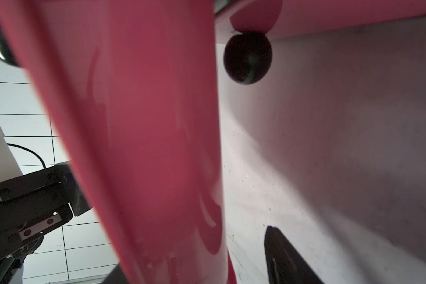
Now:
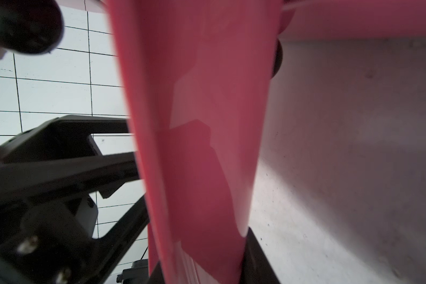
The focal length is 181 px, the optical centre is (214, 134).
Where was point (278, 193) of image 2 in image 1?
[278, 175]
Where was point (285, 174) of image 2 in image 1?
[284, 153]
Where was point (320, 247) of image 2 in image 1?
[318, 224]
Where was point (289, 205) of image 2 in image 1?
[288, 185]
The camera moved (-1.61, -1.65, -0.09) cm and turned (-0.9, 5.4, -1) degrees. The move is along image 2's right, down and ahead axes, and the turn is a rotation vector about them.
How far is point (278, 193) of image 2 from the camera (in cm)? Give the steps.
In image 1: (278, 175)
Lens distortion: small
With the camera's turn undone = (278, 175) rotated by (0.9, -5.4, 1) degrees = (259, 172)
Shift in y = 172 - 193 = -21 px
Pixels from centre = 172 - 134 = 38 px
Depth = (focal length * move down - pixels from centre * move ahead) / shift = (181 * (-1.65) - 38 * (-0.09)) / (-21) = (-298.65 - (-3.42)) / (-21) = -295.23 / (-21) = 14.1 cm
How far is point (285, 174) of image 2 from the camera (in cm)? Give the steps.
In image 1: (284, 153)
Lens distortion: small
With the camera's turn undone = (284, 153) rotated by (0.9, -5.4, 1) degrees = (265, 151)
Shift in y = 151 - 174 = -23 px
Pixels from centre = 151 - 134 = 17 px
Depth = (focal length * move down - pixels from centre * move ahead) / shift = (181 * (-1.65) - 17 * (-0.09)) / (-23) = (-298.65 - (-1.53)) / (-23) = -297.12 / (-23) = 12.9 cm
